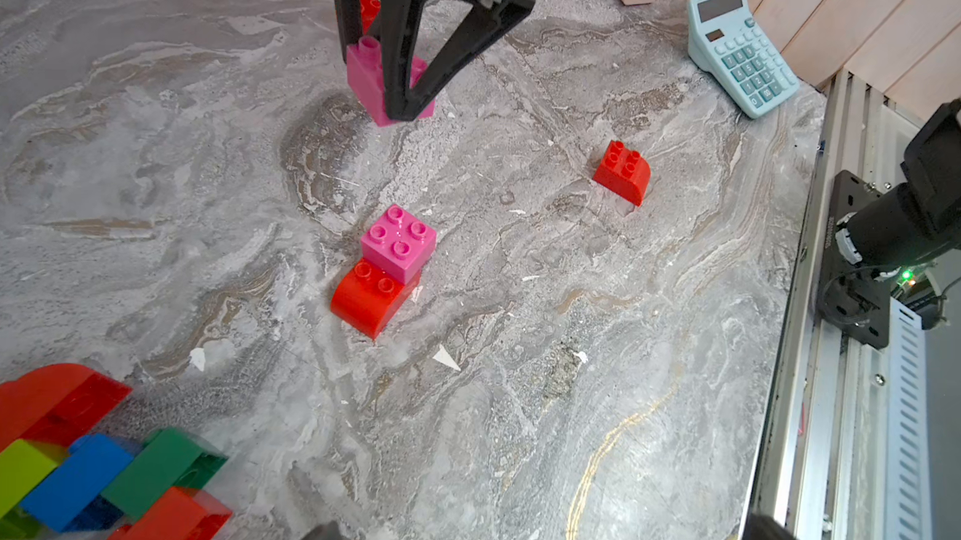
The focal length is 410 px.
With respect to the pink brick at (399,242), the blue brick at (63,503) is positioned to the left in the frame.
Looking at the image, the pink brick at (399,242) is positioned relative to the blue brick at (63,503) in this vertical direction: up.
